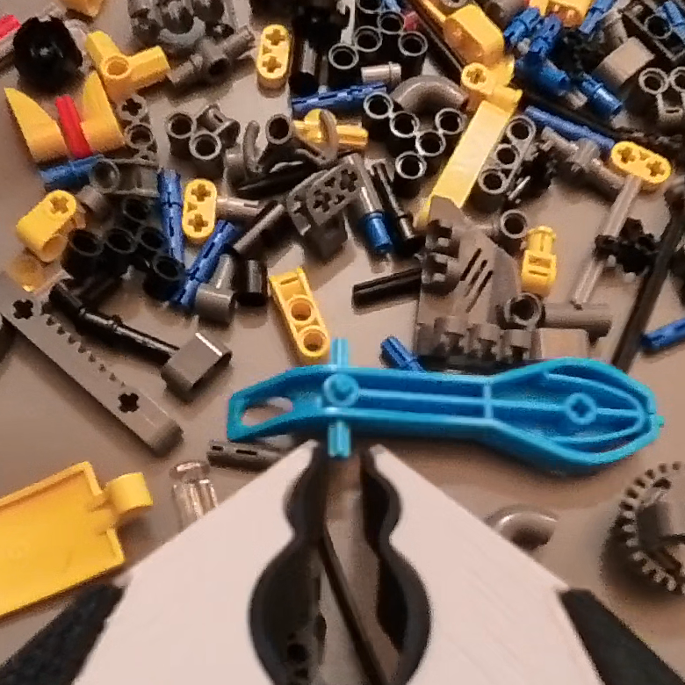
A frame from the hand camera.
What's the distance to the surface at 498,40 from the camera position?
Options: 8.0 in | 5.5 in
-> 8.0 in
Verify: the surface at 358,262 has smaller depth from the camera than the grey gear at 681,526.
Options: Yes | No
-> No
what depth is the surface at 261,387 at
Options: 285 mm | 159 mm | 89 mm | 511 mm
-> 159 mm
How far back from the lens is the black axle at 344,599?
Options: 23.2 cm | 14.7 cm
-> 14.7 cm
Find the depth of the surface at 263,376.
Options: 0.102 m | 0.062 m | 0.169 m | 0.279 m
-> 0.169 m
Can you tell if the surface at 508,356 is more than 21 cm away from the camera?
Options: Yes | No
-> No
